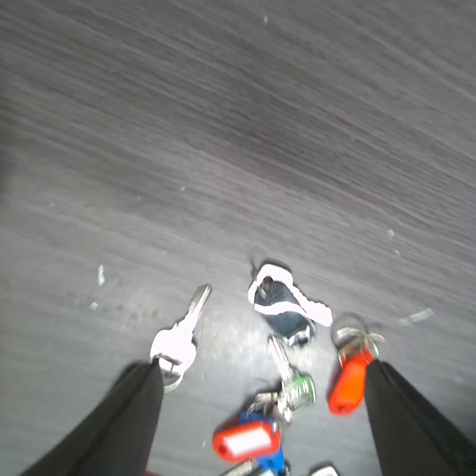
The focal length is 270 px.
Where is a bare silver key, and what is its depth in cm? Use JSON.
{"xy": [179, 333], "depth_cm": 15.2}
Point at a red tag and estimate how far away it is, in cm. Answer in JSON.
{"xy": [349, 388], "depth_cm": 16.6}
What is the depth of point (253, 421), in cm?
16.5
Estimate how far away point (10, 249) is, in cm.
13.5
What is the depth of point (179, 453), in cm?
17.6
